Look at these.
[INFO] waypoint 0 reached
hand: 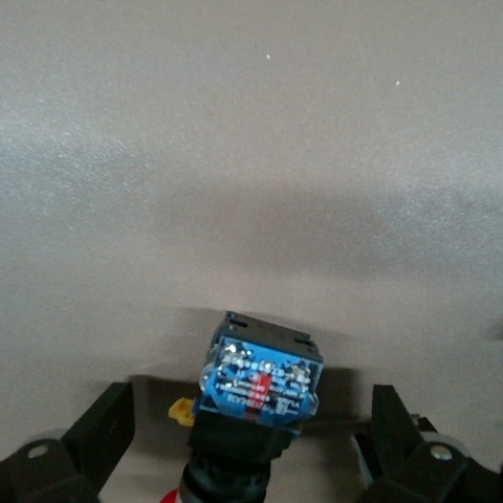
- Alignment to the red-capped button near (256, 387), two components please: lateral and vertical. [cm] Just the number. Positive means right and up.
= (0.4, 2.6)
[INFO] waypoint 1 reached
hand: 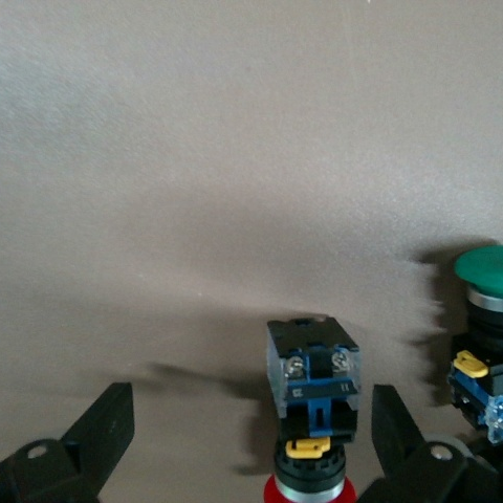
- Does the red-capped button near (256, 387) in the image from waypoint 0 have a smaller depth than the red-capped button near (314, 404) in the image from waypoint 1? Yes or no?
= Yes.
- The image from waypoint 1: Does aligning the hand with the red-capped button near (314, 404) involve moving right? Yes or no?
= Yes.
